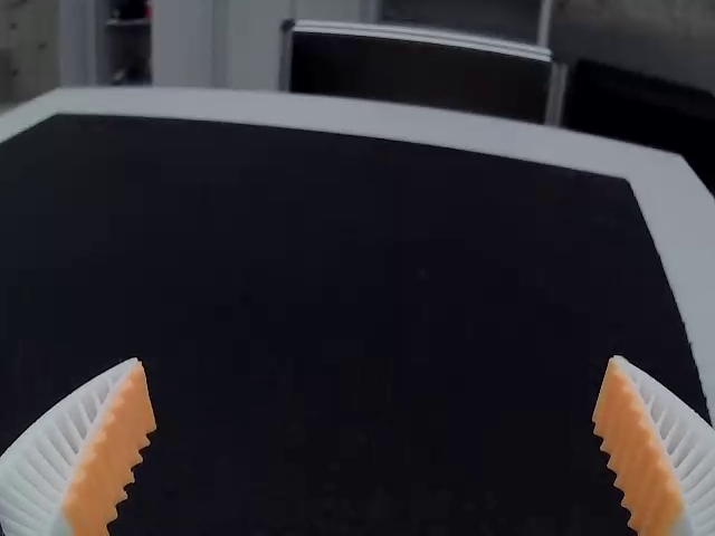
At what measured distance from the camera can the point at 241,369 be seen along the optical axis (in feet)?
1.350

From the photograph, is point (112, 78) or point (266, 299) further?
point (112, 78)

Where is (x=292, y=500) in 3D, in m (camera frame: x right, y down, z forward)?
(-0.040, 0.121, 0.317)

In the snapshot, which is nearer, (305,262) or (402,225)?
(305,262)

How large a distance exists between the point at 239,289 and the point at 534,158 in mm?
568

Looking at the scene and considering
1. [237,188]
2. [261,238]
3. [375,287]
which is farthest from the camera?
[237,188]

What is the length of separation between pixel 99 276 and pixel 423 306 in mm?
281

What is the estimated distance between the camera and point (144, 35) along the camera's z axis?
415.3cm

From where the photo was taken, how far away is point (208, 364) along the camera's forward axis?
0.412 meters

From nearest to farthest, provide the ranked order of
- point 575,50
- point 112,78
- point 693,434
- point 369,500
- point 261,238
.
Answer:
1. point 693,434
2. point 369,500
3. point 261,238
4. point 575,50
5. point 112,78

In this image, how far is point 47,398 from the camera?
14.19 inches

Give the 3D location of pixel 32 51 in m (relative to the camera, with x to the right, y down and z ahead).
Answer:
(-2.722, -1.862, 3.995)

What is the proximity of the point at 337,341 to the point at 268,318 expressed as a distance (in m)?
0.058

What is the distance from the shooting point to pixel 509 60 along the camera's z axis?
151.2cm

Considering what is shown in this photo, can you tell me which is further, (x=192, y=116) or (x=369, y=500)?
(x=192, y=116)

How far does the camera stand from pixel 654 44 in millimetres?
3444

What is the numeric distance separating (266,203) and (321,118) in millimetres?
391

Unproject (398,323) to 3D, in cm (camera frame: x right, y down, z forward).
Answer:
(2.5, 3.4, 47.4)

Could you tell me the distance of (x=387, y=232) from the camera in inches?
23.77

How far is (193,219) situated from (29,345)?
0.242 meters

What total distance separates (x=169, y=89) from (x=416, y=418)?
1.017 meters

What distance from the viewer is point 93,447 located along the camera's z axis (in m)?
0.095

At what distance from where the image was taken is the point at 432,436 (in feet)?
1.214
